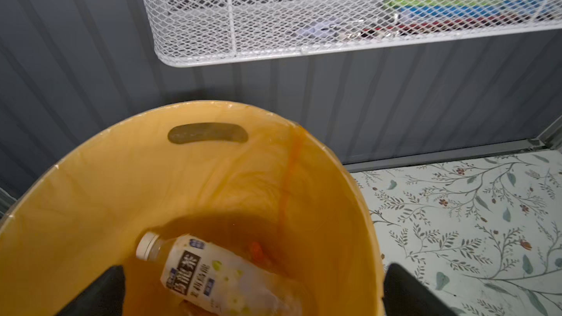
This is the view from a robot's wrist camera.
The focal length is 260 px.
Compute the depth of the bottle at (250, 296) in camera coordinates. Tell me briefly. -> 27.6 centimetres, roughly.
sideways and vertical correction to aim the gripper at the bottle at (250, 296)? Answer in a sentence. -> The offset is 0.1 centimetres to the left and 18.4 centimetres down.
